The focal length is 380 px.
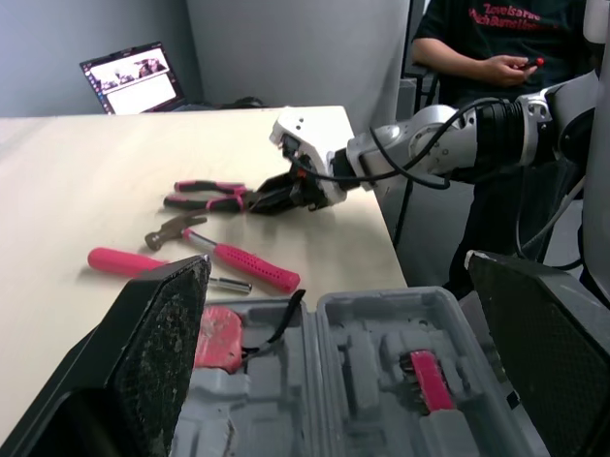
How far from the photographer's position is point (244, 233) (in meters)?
0.43

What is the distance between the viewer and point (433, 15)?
102.4 centimetres

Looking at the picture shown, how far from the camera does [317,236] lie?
1.385ft

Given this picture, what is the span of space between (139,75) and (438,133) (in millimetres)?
921

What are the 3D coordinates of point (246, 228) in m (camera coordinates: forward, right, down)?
(0.434, -0.065, 0.001)

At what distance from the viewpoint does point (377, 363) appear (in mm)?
285

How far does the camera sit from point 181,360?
3.16 inches

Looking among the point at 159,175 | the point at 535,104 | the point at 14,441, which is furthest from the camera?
the point at 159,175

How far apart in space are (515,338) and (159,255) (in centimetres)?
37.4

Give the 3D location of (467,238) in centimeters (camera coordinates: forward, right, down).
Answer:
(95.5, 40.8, 2.6)

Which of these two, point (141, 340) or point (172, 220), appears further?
point (172, 220)

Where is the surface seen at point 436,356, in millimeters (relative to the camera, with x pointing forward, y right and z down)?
(284, 99, 96)

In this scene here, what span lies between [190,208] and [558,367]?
0.43 metres

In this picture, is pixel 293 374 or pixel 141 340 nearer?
pixel 141 340

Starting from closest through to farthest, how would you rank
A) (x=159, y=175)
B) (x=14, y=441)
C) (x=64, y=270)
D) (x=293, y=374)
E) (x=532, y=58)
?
(x=14, y=441), (x=293, y=374), (x=64, y=270), (x=159, y=175), (x=532, y=58)

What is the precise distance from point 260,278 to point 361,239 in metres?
0.12

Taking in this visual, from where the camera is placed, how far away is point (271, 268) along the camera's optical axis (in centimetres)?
37.1

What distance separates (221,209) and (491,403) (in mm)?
330

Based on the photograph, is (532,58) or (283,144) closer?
(283,144)

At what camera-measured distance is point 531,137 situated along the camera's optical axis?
0.33 m

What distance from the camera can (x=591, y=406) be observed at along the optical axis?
0.201ft

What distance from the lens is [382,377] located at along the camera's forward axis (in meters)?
0.28

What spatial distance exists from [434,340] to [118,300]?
0.28 meters
